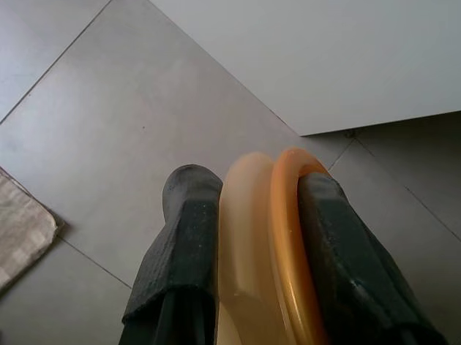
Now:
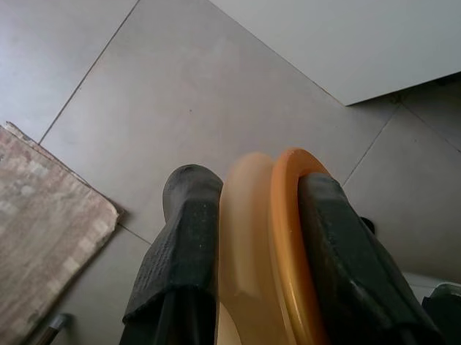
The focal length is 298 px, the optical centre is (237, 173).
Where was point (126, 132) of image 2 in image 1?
[75, 143]
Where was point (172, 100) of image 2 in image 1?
[125, 115]
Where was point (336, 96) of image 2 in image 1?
[291, 126]
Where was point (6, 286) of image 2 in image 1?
out of view
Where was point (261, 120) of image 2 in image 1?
[215, 143]
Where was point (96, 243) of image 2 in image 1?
[31, 254]
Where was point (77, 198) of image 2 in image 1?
[15, 207]
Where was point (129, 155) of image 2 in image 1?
[76, 167]
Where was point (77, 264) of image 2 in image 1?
[8, 276]
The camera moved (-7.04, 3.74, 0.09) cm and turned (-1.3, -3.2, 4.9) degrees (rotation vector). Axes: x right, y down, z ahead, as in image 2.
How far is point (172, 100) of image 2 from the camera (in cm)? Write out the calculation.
In image 1: (125, 115)
Lens distortion: small
With the camera's turn undone = (125, 115) rotated by (1.3, 3.2, -4.9) degrees = (138, 118)
Parallax in x = 138 - 172 = -34 px
Pixels from centre = 138 - 237 = -99 px
Depth = (focal length * move right - pixels from centre * move ahead) / parallax = (298 * (-7.04) - (-99) * 0.09) / (-34) = (-2097.92 - (-8.91)) / (-34) = -2089.01 / (-34) = 61.4 cm
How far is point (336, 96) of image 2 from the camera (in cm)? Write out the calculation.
In image 1: (291, 126)
Lens distortion: small
With the camera's turn undone = (291, 126) rotated by (1.3, 3.2, -4.9) degrees = (304, 113)
Parallax in x = 304 - 336 = -32 px
Pixels from centre = 304 - 237 = 67 px
Depth = (focal length * move right - pixels from centre * move ahead) / parallax = (298 * (-7.04) - 67 * 0.09) / (-32) = (-2097.92 - 6.03) / (-32) = -2103.95 / (-32) = 65.7 cm
